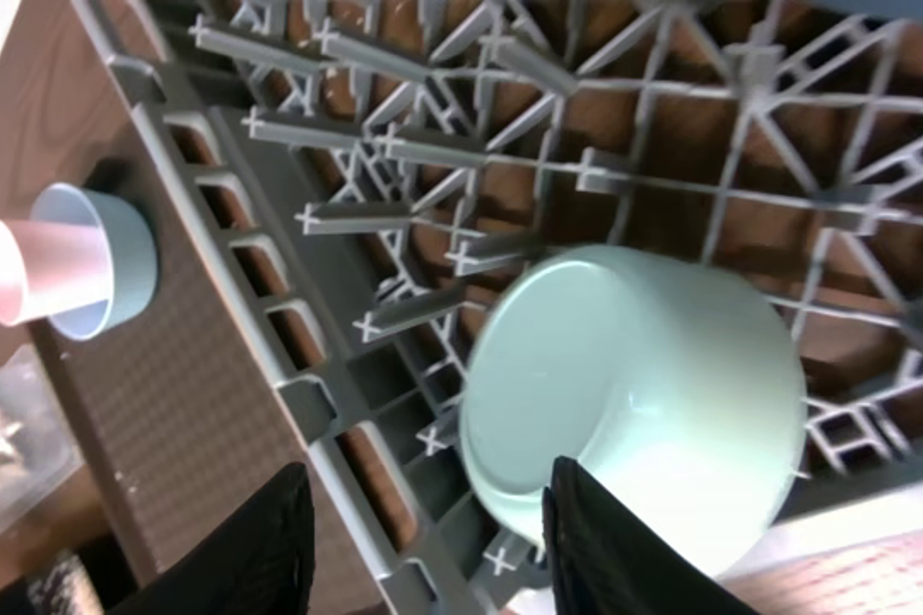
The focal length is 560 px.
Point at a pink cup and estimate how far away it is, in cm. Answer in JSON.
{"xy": [41, 258], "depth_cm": 38.8}
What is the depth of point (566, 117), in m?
0.259
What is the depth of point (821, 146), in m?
0.214
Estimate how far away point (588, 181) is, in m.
0.182
